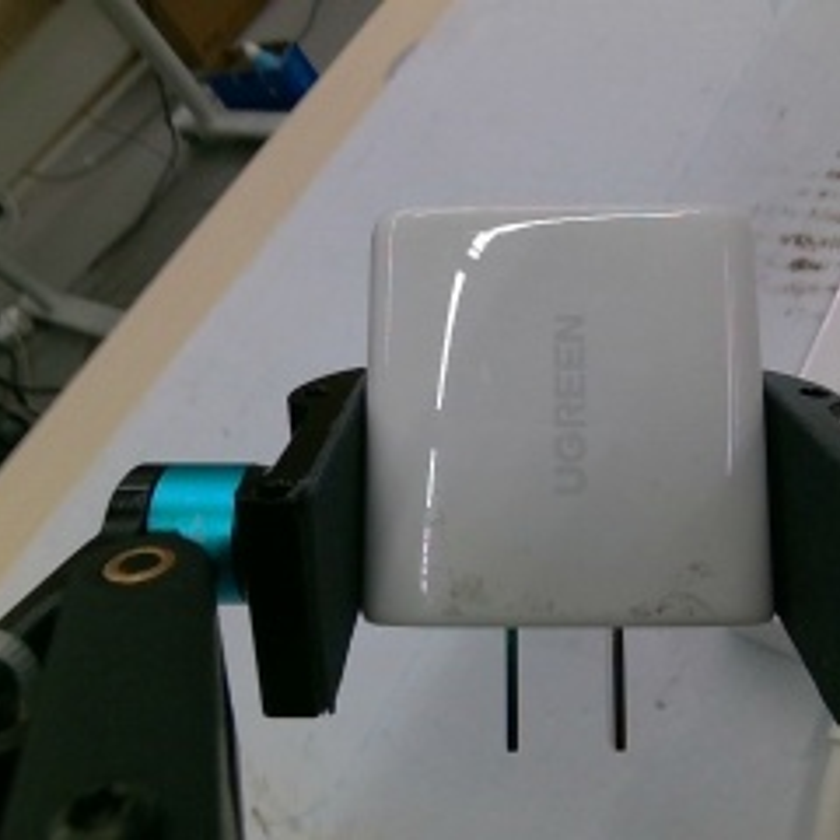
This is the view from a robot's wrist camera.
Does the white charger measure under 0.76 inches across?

Nope.

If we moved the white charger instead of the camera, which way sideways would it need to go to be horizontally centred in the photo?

left

